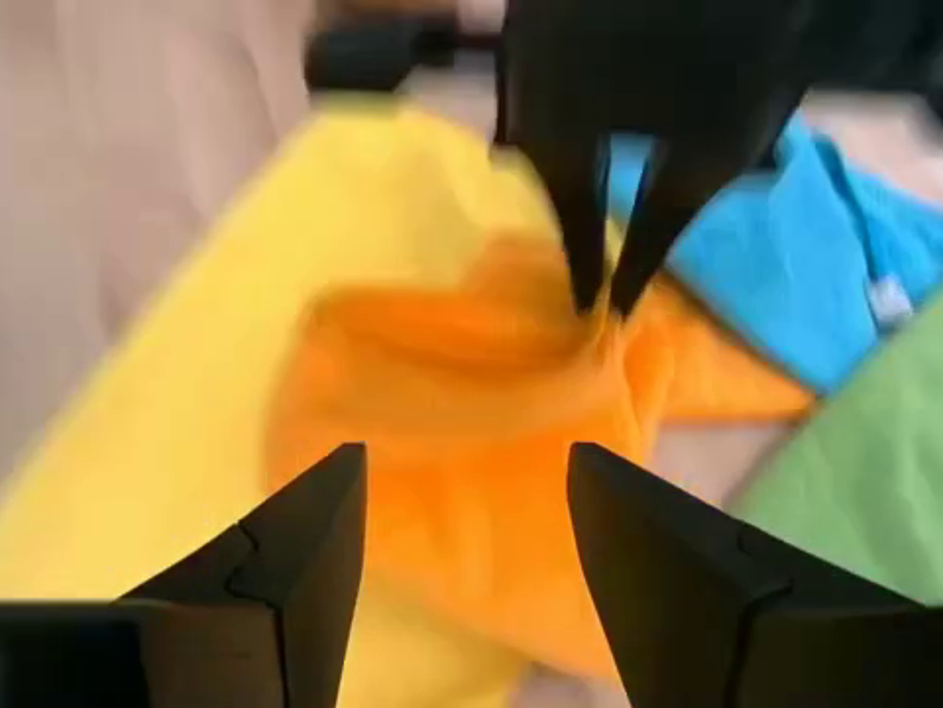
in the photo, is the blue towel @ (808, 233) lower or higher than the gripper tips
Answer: higher
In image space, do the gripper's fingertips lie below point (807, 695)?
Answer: no
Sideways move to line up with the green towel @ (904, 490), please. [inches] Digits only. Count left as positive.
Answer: -8.2
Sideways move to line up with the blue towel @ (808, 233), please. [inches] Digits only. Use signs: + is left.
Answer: -7.5
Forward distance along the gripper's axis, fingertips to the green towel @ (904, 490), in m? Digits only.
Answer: 0.153
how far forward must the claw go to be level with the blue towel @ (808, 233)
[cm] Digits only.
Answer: 23.9
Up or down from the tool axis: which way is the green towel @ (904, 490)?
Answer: down
